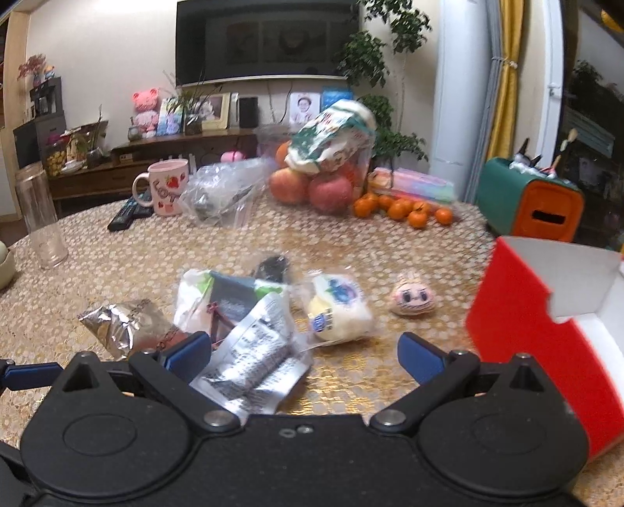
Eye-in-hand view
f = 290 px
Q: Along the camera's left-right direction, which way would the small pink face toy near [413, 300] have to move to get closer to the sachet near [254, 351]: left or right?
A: Left.
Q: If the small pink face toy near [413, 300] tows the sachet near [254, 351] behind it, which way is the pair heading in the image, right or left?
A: Right.
